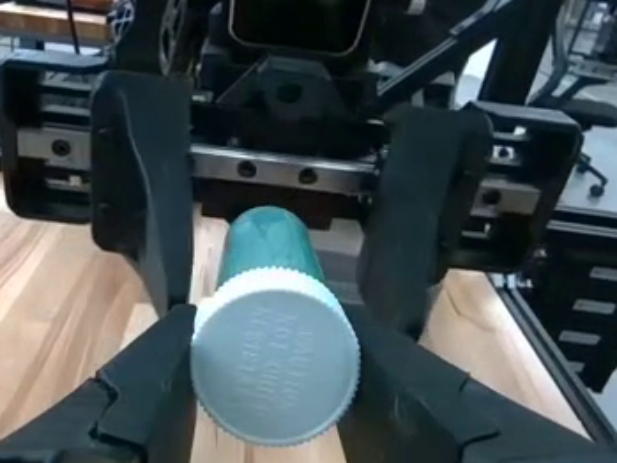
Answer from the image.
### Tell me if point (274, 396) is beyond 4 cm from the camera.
yes

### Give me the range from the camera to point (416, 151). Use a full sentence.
The depth of point (416, 151) is 17.6 cm.

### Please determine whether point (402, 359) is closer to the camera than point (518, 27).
yes

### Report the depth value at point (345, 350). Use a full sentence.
The range from the camera to point (345, 350) is 9.0 cm.

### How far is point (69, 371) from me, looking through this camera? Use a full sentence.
Looking through the camera, point (69, 371) is about 35.4 cm away.

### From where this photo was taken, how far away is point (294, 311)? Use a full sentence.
From where the picture was taken, point (294, 311) is about 8.8 cm away.

